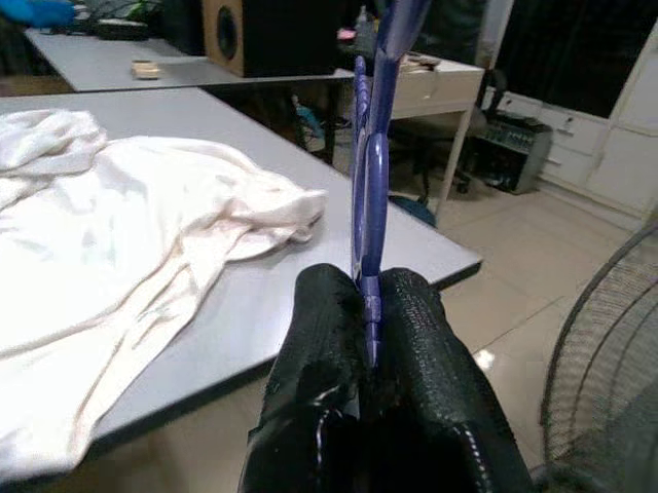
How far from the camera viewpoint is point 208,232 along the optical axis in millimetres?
346

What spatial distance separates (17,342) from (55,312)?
0.088 ft

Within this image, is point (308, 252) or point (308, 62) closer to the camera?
point (308, 252)

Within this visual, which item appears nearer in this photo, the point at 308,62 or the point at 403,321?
the point at 403,321

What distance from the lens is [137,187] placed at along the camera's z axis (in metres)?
0.352

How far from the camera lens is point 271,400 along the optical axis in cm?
6.2

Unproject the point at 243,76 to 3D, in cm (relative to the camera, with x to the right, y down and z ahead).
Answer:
(-19.3, -37.8, 94.0)

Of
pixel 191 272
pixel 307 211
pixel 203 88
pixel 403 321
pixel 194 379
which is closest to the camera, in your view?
pixel 403 321

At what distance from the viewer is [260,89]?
3.111ft

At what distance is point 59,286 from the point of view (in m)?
0.291

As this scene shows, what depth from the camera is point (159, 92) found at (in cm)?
80.5

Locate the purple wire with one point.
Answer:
[369,204]

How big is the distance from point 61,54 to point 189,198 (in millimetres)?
897

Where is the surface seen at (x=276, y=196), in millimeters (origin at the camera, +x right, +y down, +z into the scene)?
(-47, -43, 377)

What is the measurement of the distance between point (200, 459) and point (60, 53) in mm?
981

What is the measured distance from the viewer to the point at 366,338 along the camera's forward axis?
7.6 cm

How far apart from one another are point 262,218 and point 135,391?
0.172m

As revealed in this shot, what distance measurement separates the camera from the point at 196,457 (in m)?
0.904
